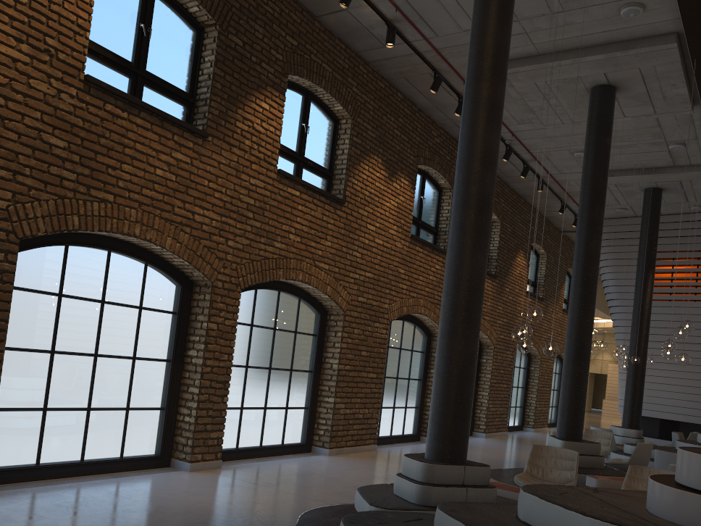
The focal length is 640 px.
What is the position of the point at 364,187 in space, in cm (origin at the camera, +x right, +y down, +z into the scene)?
(22, -119, 1033)

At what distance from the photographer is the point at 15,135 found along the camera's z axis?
5.63 meters

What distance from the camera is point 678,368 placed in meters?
16.0

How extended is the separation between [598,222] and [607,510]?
7.12m

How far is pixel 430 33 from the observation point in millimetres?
9286

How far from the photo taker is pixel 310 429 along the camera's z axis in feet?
31.9

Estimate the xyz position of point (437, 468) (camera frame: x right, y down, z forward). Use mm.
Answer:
(747, 1751, 5310)

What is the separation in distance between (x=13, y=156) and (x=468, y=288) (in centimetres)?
410

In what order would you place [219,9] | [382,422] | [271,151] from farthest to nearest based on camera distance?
[382,422] > [271,151] > [219,9]

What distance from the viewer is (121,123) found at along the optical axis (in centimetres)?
653

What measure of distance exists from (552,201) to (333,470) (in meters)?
10.9

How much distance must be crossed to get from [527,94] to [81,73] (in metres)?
6.90

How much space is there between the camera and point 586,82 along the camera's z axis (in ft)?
32.4

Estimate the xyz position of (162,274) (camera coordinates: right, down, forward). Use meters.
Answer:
(-2.17, 0.14, 7.41)

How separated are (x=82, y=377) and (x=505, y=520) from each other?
480cm

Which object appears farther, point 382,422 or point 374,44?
point 382,422

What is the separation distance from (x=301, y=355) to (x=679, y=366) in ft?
36.7

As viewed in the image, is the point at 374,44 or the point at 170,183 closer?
the point at 170,183

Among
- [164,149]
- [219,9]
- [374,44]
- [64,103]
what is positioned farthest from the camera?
[374,44]

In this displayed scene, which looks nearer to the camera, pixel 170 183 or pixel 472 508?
pixel 472 508

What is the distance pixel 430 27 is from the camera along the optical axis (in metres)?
9.14

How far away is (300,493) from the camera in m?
6.72

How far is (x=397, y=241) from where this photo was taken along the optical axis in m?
11.3
